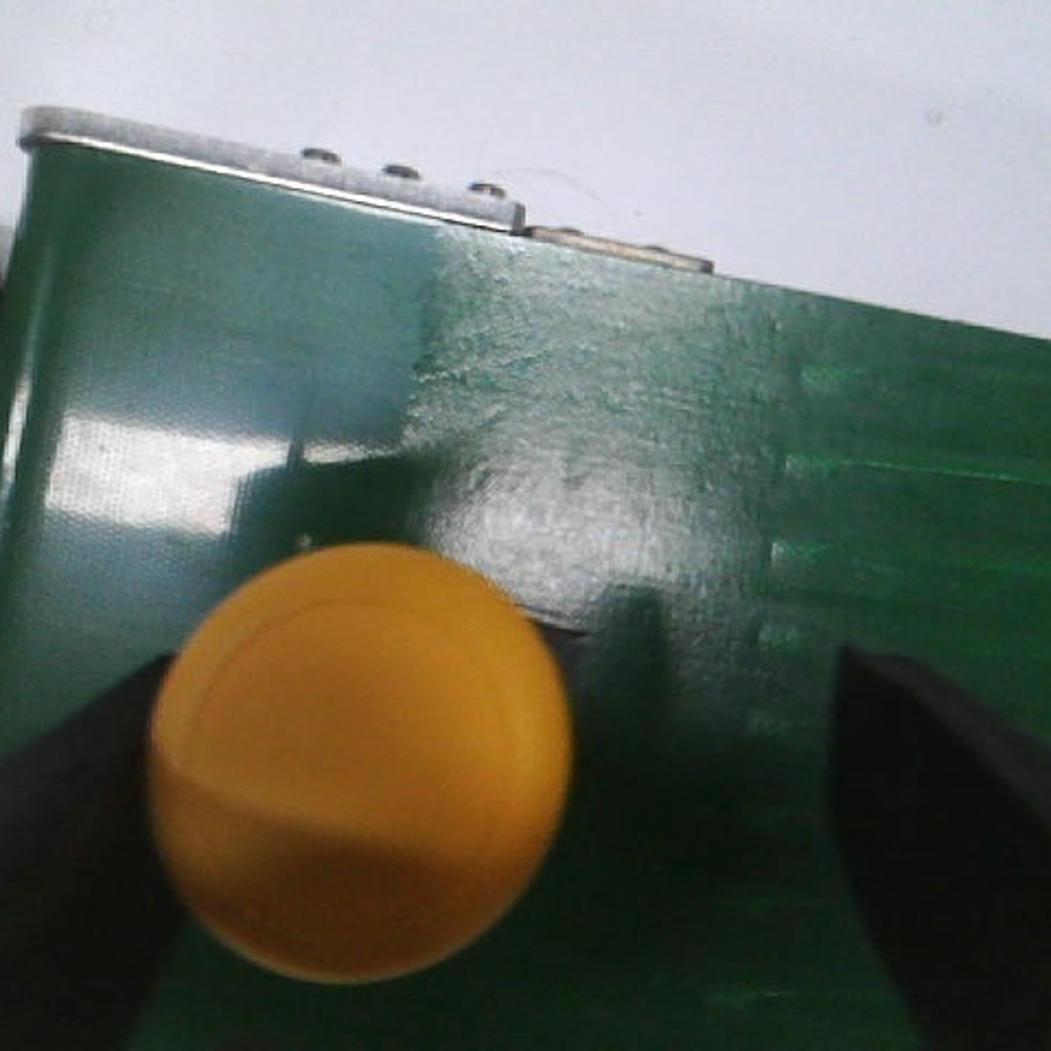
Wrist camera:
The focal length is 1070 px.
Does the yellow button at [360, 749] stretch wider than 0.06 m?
Nope.
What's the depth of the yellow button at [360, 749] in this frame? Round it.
Close to 0.10 m.
